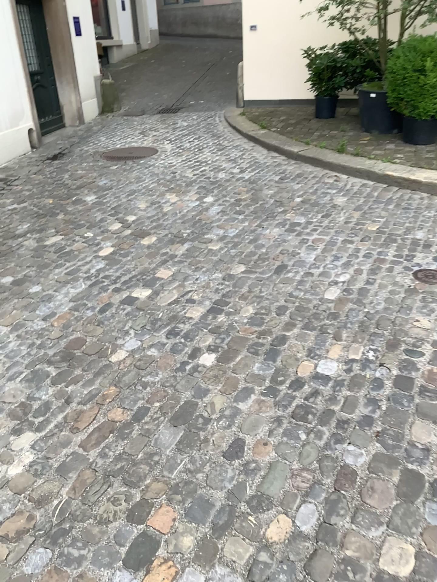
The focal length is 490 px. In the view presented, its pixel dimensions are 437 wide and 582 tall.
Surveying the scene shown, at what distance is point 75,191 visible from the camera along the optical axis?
4875 millimetres

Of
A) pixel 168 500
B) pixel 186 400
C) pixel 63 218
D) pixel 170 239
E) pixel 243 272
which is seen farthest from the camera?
pixel 63 218

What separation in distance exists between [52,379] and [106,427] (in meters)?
0.46

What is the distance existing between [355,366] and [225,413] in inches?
25.9

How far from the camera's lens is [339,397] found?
2.06 m

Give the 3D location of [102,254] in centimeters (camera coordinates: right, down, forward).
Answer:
(-82, -21, 347)

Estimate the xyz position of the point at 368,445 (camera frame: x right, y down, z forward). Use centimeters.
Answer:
(57, 61, 183)

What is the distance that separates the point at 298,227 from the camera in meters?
3.73

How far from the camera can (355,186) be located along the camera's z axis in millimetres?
4496

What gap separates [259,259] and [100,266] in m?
1.08

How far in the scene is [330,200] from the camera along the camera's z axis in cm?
419

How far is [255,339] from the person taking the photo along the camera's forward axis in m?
2.47

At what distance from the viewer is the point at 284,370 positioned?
2234mm

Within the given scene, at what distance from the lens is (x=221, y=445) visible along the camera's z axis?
186 cm

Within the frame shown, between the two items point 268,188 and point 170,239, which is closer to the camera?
point 170,239

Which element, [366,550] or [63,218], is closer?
[366,550]

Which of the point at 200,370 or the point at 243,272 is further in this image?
the point at 243,272

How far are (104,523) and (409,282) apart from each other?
2.14 m

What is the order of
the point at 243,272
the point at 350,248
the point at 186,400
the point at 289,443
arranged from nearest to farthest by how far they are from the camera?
the point at 289,443 < the point at 186,400 < the point at 243,272 < the point at 350,248

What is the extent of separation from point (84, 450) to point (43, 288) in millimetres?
1485

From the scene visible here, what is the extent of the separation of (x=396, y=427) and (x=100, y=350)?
1422 millimetres

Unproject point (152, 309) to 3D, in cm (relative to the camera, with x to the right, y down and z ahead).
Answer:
(-37, 14, 278)

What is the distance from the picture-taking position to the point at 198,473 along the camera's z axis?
175 centimetres
